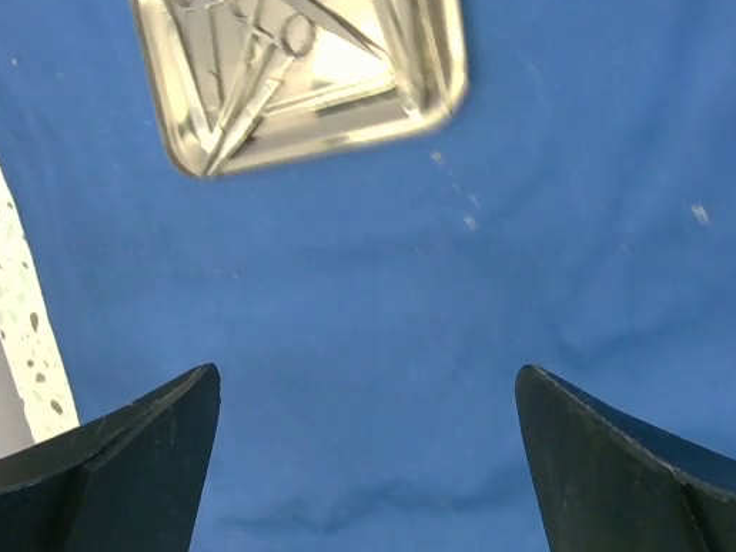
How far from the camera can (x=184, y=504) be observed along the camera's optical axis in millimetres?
118

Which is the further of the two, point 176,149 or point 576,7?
point 176,149

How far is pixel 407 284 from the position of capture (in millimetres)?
375

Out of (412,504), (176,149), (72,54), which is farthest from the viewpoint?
(72,54)

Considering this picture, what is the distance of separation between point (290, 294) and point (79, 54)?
0.273m

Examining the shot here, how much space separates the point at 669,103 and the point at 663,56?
2.3 cm

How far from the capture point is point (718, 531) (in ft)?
0.198

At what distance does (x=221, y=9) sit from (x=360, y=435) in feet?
1.049

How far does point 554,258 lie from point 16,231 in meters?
0.546

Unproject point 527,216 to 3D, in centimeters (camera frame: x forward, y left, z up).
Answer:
(32.8, -9.2, 3.5)

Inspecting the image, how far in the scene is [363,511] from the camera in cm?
43.1

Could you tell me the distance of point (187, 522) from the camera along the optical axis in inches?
4.76

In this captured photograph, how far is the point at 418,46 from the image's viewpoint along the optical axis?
335 mm

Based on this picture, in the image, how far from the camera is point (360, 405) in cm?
41.3

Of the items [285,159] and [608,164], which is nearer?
[608,164]

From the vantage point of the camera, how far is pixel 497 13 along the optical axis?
1.030ft

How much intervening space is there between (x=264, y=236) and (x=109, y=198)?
0.173 m

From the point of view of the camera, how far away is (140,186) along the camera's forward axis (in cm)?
47.6

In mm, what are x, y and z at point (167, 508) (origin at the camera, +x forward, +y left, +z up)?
(109, 40, -46)

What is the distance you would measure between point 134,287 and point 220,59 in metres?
0.222

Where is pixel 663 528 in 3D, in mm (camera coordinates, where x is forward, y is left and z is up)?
(72, -39, -34)

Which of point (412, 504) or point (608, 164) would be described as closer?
point (608, 164)

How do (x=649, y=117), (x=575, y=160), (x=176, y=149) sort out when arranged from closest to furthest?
(x=649, y=117), (x=575, y=160), (x=176, y=149)
